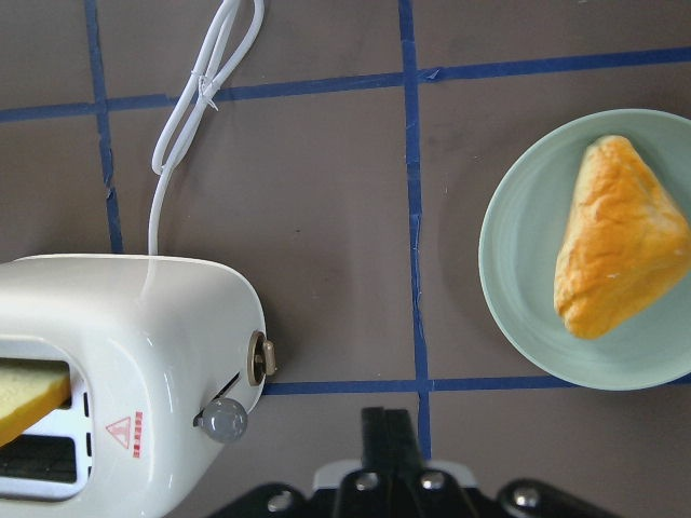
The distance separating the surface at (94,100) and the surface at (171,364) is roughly 10 inches.
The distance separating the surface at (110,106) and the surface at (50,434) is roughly 10 inches.
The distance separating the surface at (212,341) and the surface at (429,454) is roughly 8 inches.
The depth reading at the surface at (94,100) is 16 inches.
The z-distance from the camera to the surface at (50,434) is 10 inches.
